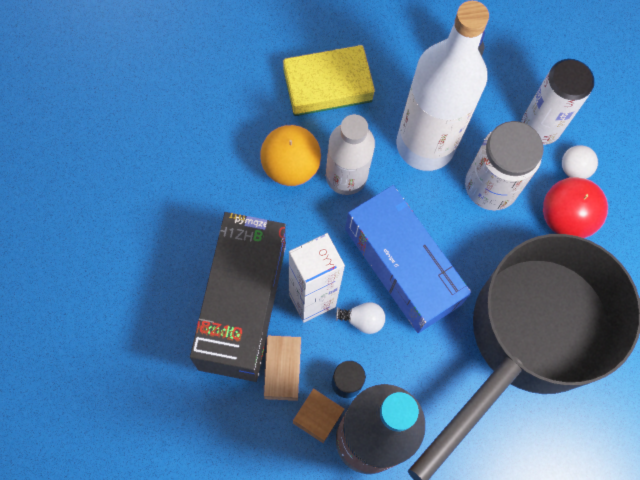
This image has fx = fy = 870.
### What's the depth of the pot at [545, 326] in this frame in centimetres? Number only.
104.3

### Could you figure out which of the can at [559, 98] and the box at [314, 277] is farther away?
can

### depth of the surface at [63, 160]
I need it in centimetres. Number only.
109.1

